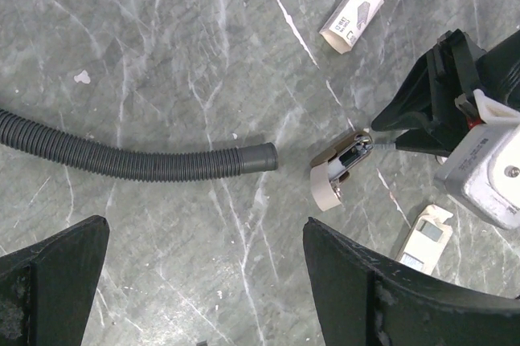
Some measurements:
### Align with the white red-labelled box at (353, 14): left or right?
right

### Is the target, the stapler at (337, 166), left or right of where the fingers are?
right

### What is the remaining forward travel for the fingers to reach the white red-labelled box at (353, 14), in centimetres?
22.3 centimetres

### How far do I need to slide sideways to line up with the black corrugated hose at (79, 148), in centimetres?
10.2 centimetres left

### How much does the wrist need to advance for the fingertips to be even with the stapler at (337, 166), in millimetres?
126 millimetres

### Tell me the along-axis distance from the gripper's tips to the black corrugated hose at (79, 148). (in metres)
0.107 metres

